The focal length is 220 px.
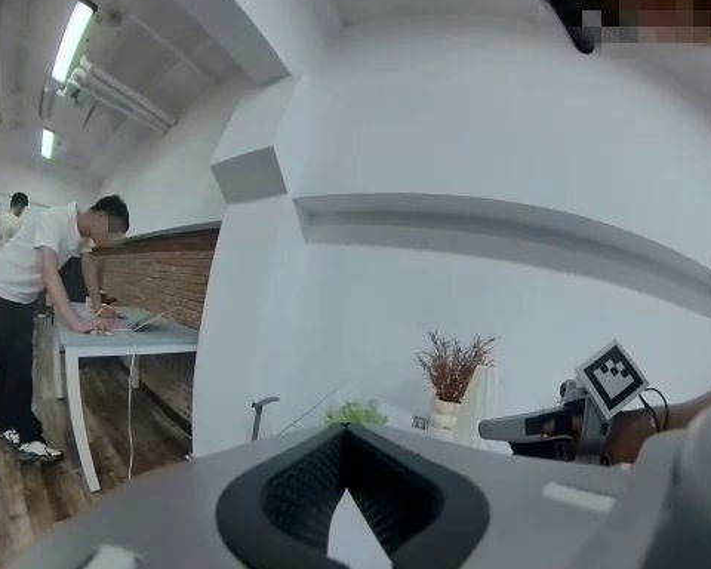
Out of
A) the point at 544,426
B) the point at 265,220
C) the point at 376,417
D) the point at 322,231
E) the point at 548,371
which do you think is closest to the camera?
the point at 544,426

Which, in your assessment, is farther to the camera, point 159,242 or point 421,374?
point 159,242

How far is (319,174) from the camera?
0.920 metres

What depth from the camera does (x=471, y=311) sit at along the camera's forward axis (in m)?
0.771

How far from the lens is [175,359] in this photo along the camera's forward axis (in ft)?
4.206

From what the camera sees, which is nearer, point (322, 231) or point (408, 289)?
point (408, 289)

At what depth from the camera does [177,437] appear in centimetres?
102.6

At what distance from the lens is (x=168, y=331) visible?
3.454 ft

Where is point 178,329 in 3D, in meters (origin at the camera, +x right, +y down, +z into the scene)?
(-1.102, 0.250, 1.146)

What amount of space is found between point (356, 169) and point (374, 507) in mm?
972

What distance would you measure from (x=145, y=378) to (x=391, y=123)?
2.524 metres

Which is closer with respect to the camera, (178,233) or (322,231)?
(322,231)

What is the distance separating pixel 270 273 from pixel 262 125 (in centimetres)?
66.5

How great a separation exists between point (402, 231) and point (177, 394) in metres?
1.817

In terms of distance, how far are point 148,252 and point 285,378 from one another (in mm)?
1933

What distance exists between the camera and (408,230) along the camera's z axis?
0.912m

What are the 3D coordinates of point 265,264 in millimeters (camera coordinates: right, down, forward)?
(-360, -87, 869)

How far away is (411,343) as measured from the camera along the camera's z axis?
0.816 meters

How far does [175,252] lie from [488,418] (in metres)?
2.084

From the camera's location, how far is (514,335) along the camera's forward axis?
70.3 cm

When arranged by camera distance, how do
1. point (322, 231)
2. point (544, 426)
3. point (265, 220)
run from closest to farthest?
1. point (544, 426)
2. point (265, 220)
3. point (322, 231)

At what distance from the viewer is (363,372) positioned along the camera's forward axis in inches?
33.30

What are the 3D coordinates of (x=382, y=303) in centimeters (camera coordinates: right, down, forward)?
(10.9, 7.2, 88.3)
